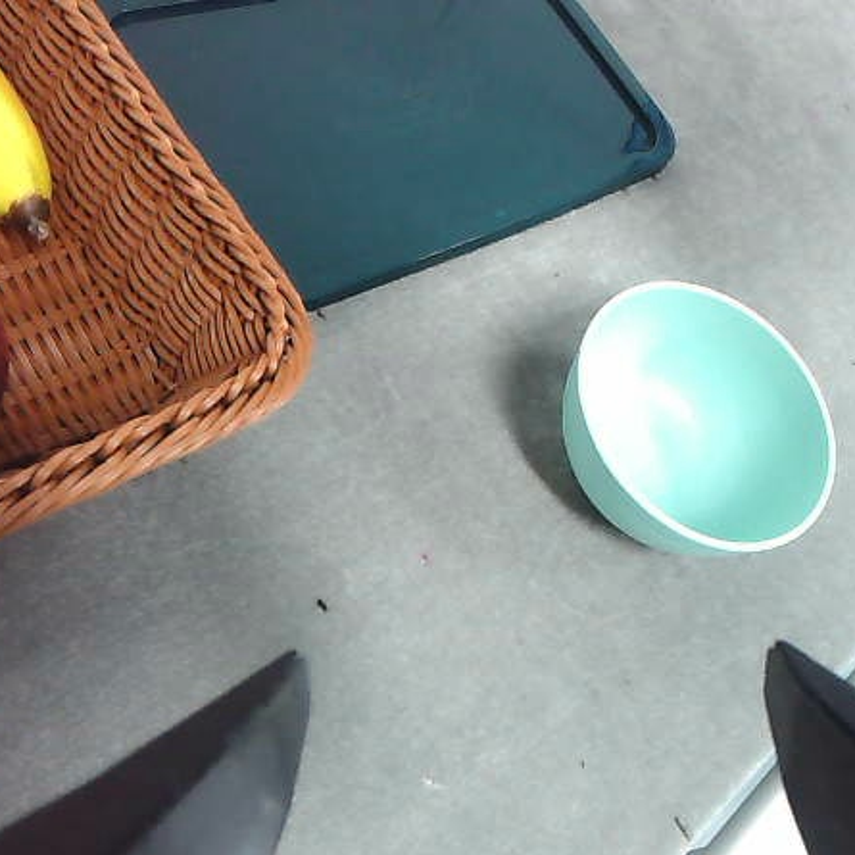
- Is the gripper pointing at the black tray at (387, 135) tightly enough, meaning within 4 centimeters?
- No
